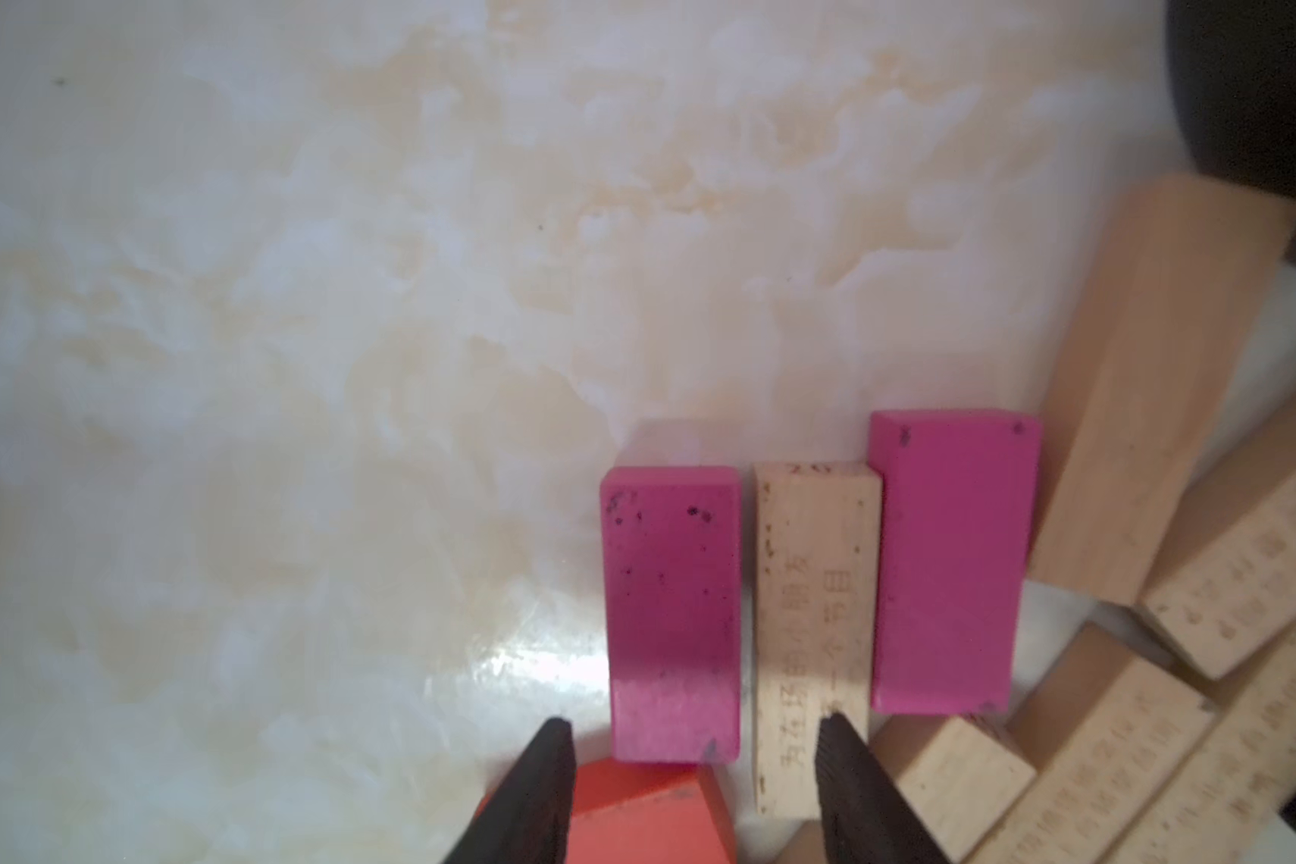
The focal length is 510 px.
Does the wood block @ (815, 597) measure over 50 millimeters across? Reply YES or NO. NO.
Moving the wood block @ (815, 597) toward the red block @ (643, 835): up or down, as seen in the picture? down
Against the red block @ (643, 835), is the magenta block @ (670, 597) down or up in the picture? up
